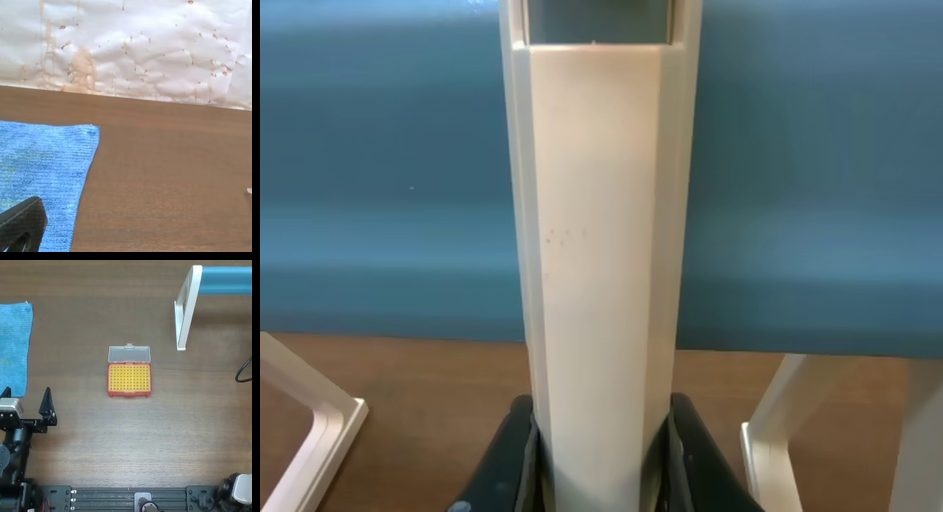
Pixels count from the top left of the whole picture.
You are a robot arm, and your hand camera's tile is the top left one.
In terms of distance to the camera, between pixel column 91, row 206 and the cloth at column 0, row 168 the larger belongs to the cloth at column 0, row 168.
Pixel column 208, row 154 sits 41.8 cm from the camera.
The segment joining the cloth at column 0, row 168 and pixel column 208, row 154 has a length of 34.6 cm.
